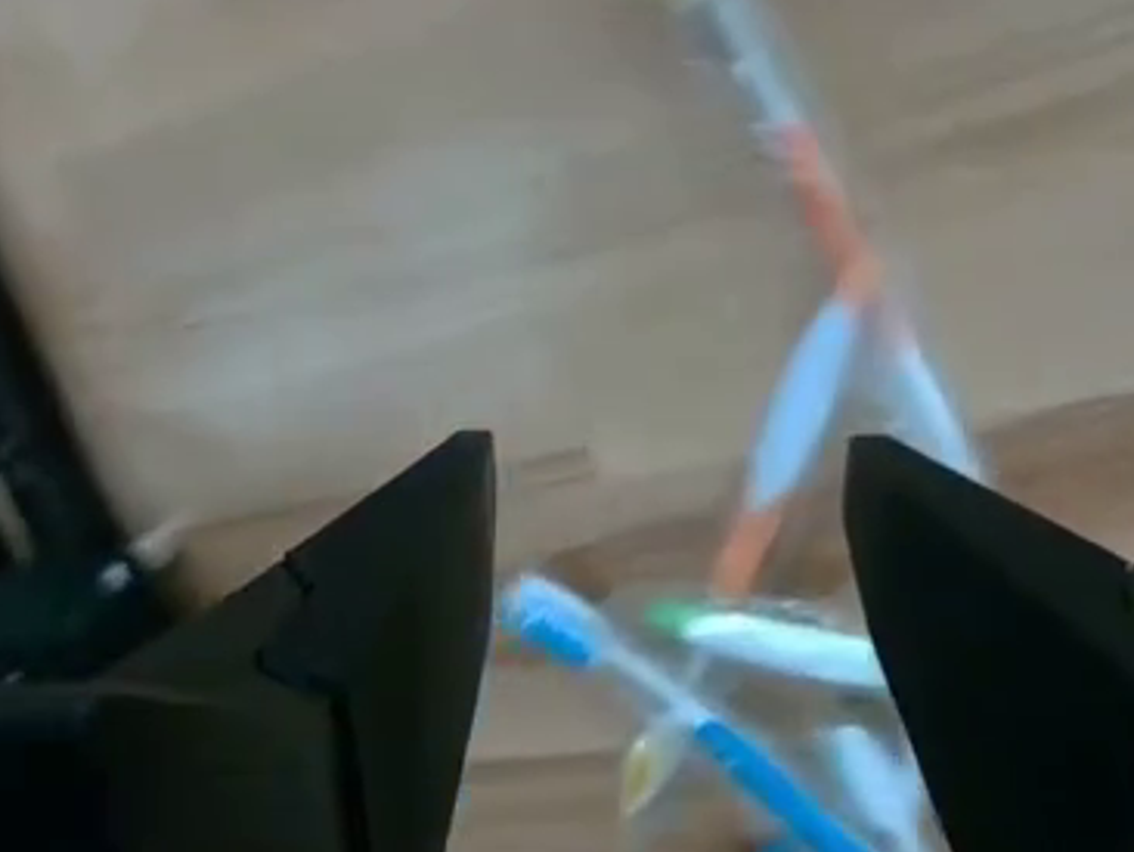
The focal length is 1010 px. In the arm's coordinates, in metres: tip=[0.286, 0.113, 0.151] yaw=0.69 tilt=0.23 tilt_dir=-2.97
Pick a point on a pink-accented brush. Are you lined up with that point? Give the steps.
Pink-accented brush: pixel (828, 221)
Spot straight below the gripper: (741, 255)
Gap right in the picture ≈ 0.020 m
Gap up in the picture ≈ 0.009 m
Picture right, in the arm's axes = (cos(yaw), sin(yaw)) = (cos(0.69), sin(0.69)) = (0.771, 0.637)
Picture up, in the arm's axes = (-sin(yaw), cos(yaw)) = (-0.637, 0.771)
Move = gap right × picture right + gap up × picture up = 0.020 × (0.771, 0.637) + 0.009 × (-0.637, 0.771) = (0.010, 0.020) m
New position = tip + move = (0.286, 0.113) + (0.010, 0.020) = (0.296, 0.133) m
Length of the move = √(0.010² + 0.020²) = 0.022 m
Lined up (within 0.02 m)? 0.022 ≥ 0.02, so no
